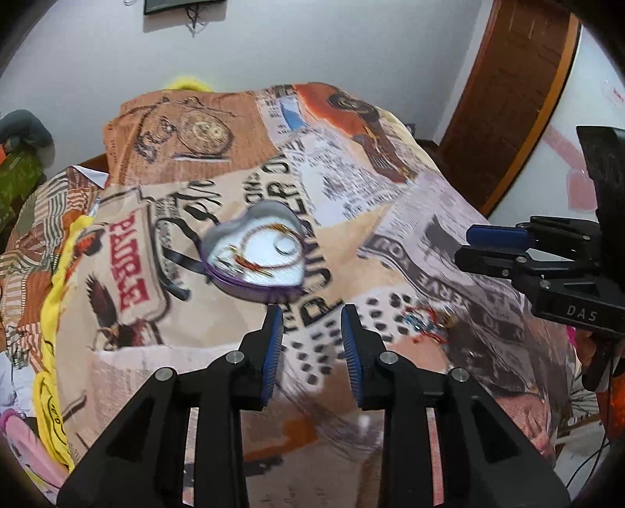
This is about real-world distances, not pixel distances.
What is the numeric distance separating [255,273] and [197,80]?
4.202 feet

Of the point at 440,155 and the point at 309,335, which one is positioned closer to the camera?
the point at 309,335

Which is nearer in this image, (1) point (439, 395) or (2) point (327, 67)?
(1) point (439, 395)

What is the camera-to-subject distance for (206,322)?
0.194 metres

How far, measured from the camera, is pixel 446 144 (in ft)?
5.929

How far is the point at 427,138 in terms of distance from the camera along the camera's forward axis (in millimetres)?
1921

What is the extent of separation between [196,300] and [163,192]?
0.262 meters

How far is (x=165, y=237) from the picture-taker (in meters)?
0.223

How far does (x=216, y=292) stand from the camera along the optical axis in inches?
8.43

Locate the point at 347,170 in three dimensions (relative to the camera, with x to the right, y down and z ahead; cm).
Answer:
(5.1, -12.0, 34.1)

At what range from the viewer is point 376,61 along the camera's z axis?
1.168 meters

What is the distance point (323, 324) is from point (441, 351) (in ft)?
0.342

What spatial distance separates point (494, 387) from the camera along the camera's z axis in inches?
5.13

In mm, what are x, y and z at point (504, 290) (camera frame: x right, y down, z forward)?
(235, 47, 223)

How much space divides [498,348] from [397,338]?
108mm

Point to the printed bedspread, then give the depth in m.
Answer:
(391, 219), 0.263 m

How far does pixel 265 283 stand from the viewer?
0.203 metres

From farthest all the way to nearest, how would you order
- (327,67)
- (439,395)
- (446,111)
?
(446,111)
(327,67)
(439,395)
